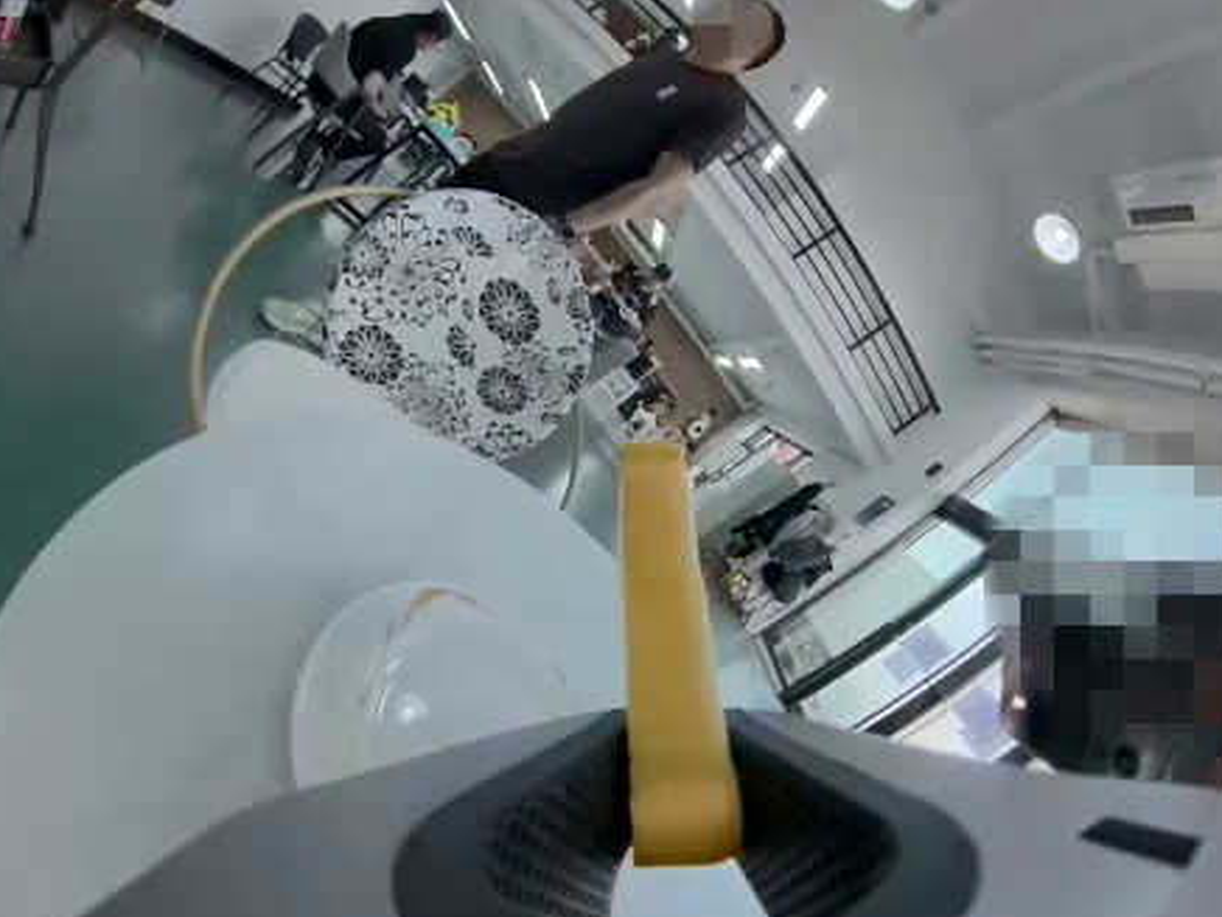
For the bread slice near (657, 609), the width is 2.2 cm.
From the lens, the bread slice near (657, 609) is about 10.8 cm away.
